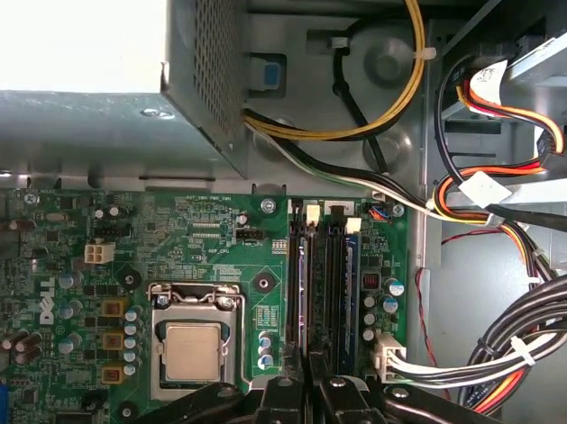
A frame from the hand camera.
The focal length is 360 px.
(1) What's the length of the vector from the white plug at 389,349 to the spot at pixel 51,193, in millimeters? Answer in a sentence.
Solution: The white plug at 389,349 and the spot at pixel 51,193 are 200mm apart.
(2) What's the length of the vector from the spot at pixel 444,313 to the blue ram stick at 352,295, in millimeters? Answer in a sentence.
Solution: The spot at pixel 444,313 and the blue ram stick at 352,295 are 68mm apart.
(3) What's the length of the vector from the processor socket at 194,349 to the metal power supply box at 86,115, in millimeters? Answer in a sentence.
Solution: The processor socket at 194,349 and the metal power supply box at 86,115 are 151mm apart.
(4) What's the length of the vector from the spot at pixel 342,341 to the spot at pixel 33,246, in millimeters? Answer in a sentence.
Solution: The spot at pixel 342,341 and the spot at pixel 33,246 are 177mm apart.
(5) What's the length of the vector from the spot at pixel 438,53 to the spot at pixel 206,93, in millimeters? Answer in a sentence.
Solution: The spot at pixel 438,53 and the spot at pixel 206,93 are 168mm apart.
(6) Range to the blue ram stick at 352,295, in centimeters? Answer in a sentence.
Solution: Along the camera's viewing axis, the blue ram stick at 352,295 is 18.5cm out.
